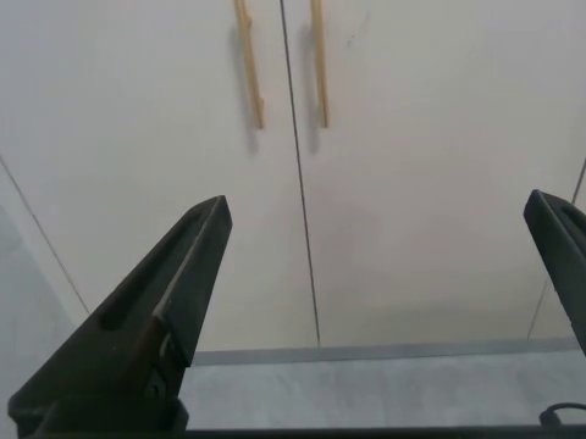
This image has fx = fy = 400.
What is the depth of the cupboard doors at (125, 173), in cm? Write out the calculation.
Real span: about 38.7 cm
Edge pixels: (12, 177), (297, 169)
Span in the image = sqrt((297 - 12)^2 + (177 - 169)^2) = 285 px
Depth = focal length * real span / span in the image = 400 * 38.7 / 285 = 54.3 cm
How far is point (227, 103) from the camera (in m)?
0.49
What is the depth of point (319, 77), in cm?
44.7
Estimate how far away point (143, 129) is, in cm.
50.3
